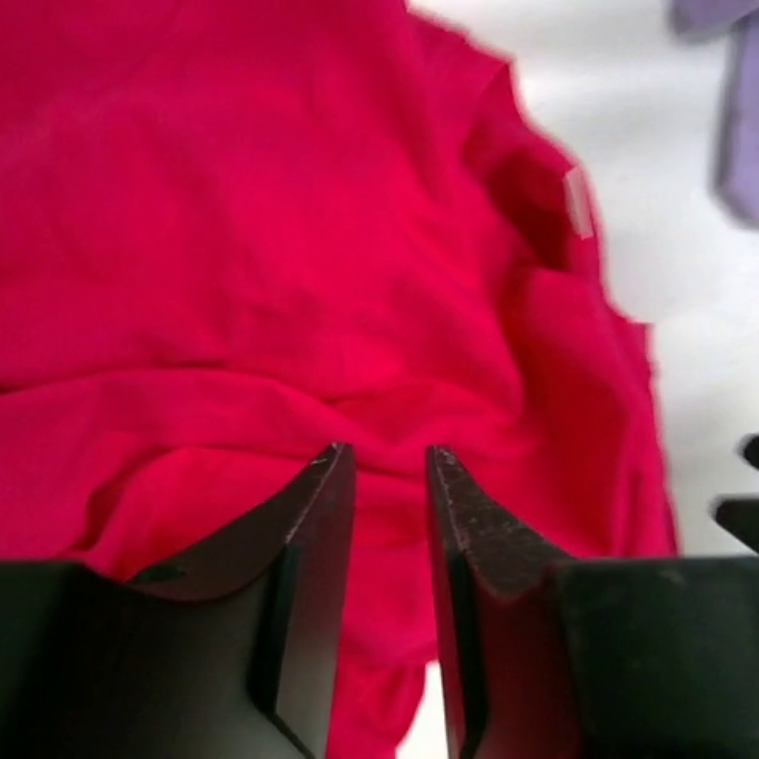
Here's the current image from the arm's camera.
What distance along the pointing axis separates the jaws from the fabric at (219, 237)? 9.5 centimetres
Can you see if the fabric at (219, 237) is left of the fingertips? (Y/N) Y
